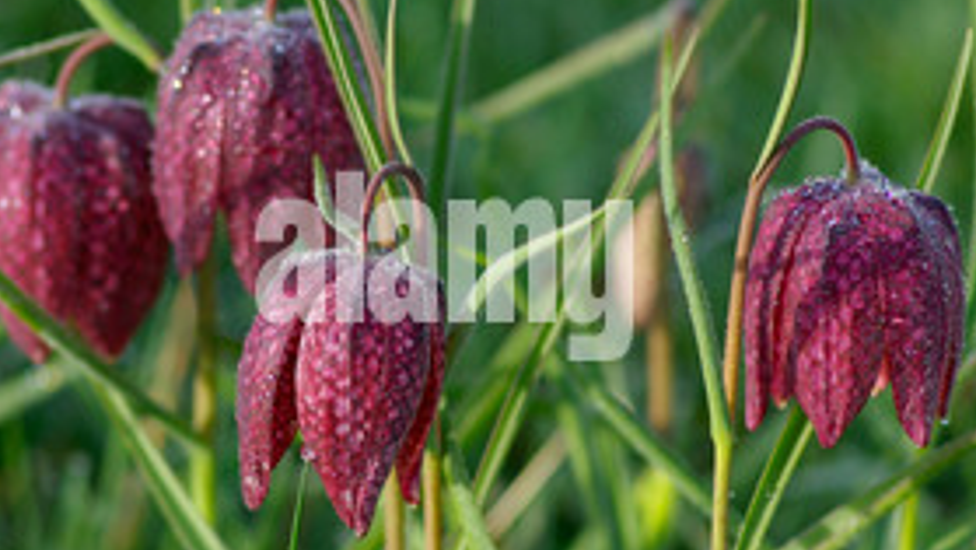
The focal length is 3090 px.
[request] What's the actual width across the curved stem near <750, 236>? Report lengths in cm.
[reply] 0.2 cm.
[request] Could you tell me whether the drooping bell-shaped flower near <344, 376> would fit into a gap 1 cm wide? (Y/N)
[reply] N.
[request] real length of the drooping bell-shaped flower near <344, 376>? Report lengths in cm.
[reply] 4.5 cm.
